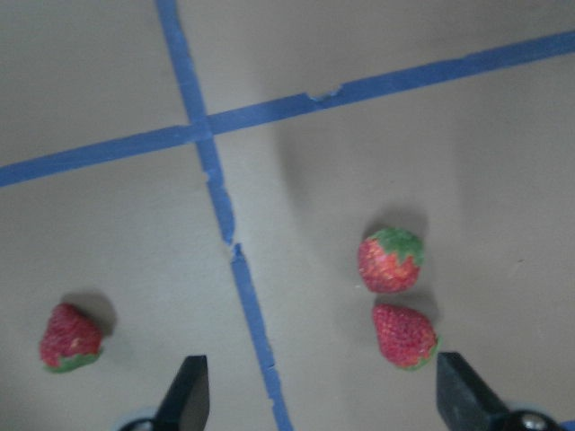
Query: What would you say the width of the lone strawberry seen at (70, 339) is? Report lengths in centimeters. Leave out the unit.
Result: 3.1
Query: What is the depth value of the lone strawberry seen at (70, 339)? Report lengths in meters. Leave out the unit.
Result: 0.219
